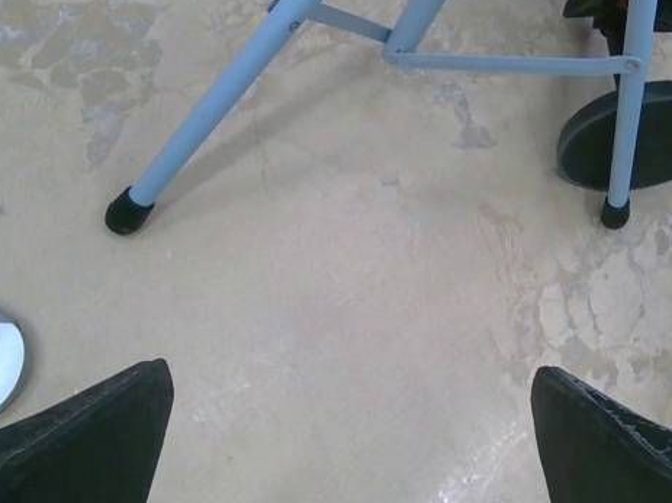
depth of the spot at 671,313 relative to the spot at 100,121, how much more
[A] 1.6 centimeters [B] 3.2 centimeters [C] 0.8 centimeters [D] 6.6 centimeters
[D] 6.6 centimeters

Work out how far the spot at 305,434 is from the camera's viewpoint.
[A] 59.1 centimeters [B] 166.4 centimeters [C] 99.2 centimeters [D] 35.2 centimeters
[D] 35.2 centimeters

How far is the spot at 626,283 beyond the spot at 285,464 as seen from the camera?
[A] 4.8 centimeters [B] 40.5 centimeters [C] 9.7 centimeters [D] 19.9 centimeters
[C] 9.7 centimeters

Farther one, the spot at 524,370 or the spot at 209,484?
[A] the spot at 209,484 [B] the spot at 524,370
[B] the spot at 524,370

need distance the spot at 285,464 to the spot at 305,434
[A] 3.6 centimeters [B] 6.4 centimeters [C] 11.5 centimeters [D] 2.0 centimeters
[D] 2.0 centimeters

